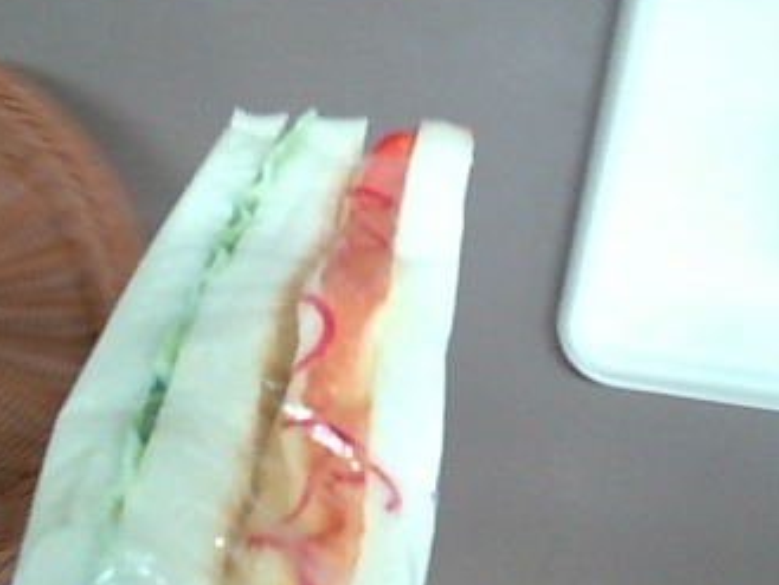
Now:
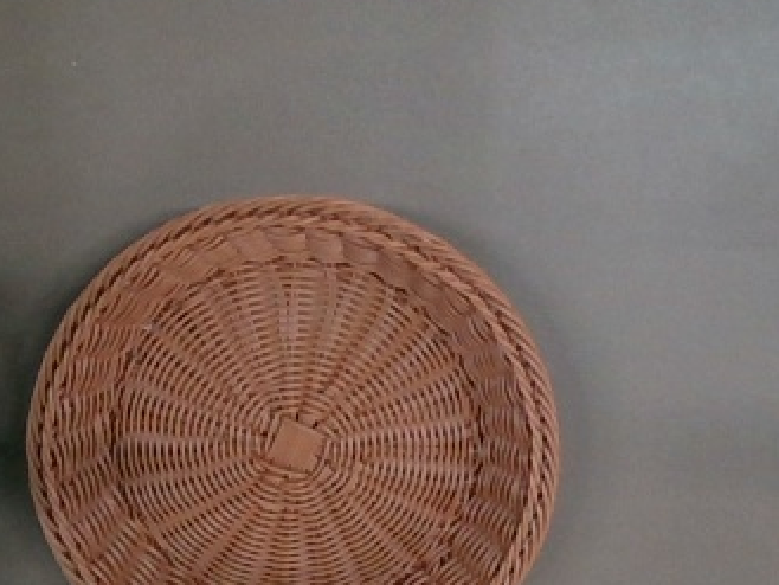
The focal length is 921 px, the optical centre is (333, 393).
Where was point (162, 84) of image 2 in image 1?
out of view
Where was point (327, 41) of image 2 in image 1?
out of view
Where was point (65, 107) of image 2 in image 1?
out of view
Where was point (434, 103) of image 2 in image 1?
out of view
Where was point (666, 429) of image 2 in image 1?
hidden
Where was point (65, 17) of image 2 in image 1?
out of view
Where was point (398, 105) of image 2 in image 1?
out of view
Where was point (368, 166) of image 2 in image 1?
out of view
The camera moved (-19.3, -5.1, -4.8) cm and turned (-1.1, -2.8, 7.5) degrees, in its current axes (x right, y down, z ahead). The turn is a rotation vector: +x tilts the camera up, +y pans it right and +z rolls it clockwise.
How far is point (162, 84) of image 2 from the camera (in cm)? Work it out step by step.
Match in image 1: out of view, so can't triangulate
Depth ≈ 50.3 cm
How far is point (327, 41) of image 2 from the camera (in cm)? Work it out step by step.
Match in image 1: out of view, so can't triangulate
Depth ≈ 49.8 cm
